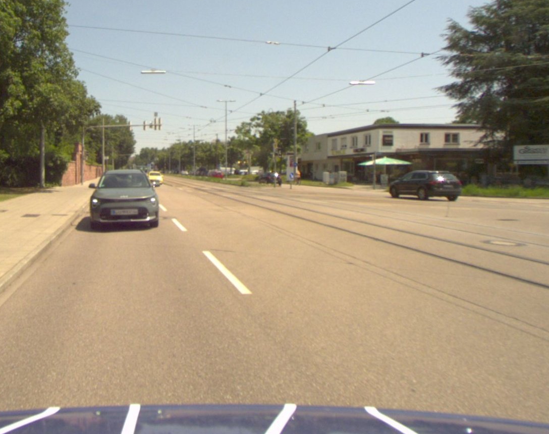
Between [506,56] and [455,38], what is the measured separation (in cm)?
482

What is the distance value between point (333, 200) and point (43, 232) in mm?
16220

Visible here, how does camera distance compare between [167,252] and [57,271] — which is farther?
[167,252]

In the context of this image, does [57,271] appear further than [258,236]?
No

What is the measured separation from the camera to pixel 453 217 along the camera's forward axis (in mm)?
17690

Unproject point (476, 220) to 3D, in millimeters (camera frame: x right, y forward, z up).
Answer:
(5782, 16965, -18)

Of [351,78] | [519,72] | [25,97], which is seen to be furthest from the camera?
[519,72]

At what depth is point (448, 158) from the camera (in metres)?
60.4

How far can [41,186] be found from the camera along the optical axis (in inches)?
1129

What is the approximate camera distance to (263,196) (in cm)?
2666

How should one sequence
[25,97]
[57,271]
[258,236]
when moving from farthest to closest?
1. [25,97]
2. [258,236]
3. [57,271]

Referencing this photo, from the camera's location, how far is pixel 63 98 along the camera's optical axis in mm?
22449

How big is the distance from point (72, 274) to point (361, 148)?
188 feet

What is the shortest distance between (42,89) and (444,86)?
3975 centimetres

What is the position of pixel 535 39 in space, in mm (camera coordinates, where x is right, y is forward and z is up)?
(19866, 44400, 14707)

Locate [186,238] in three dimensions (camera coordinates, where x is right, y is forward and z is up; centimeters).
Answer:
(-203, 1024, -51)

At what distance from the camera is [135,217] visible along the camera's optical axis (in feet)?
36.0

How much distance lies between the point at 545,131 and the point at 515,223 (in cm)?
3311

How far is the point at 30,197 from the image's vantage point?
20602mm

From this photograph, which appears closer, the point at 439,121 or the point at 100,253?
the point at 100,253

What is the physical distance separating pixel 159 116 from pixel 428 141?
108 feet

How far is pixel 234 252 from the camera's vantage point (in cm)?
897

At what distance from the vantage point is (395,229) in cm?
1373
